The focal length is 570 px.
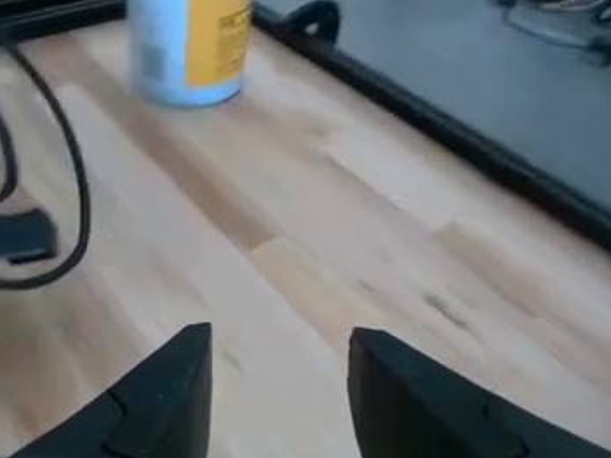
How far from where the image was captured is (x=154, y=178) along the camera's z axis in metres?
0.434

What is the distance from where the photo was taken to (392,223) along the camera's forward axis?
435 millimetres

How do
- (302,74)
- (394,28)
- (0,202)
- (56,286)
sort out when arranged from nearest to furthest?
(56,286)
(0,202)
(302,74)
(394,28)

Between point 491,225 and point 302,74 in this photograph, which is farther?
point 302,74

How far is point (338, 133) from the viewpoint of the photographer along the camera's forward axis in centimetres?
51.6

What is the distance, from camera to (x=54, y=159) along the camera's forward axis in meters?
0.433

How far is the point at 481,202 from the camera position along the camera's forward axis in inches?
18.50

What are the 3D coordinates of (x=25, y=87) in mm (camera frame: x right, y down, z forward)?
(-262, -133, 504)

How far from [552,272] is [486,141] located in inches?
5.30

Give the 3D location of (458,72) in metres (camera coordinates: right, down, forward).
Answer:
(0.672, -0.698, 2.679)

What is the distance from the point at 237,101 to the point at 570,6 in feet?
11.204

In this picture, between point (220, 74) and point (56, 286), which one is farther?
point (220, 74)

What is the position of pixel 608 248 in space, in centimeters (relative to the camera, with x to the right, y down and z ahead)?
(21.7, 1.5, 44.4)

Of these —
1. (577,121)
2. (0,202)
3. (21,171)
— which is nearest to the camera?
(0,202)

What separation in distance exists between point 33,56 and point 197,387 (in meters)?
0.568

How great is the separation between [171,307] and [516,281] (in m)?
0.235

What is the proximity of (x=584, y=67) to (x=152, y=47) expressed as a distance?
9.358 feet

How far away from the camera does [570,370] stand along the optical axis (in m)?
0.359

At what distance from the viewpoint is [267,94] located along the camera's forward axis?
0.549 m

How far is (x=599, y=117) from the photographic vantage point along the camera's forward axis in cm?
251.4

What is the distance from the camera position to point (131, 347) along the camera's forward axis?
1.043 feet

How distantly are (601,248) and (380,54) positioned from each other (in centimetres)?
240.6
